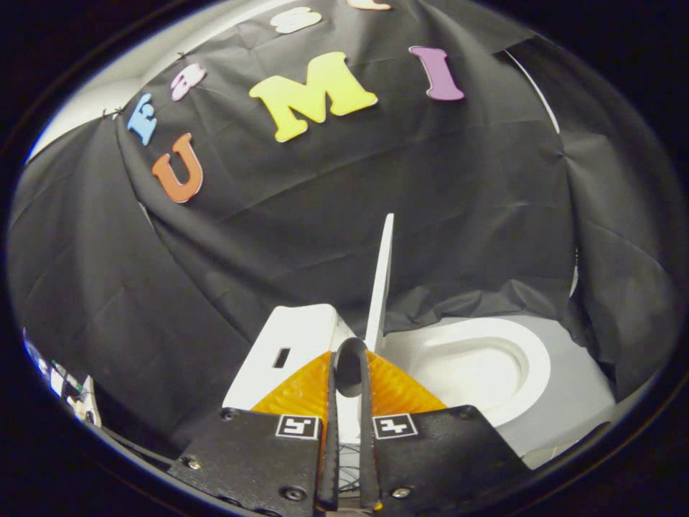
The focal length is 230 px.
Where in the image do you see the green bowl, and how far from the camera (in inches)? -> I don't see a green bowl.
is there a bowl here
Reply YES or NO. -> YES
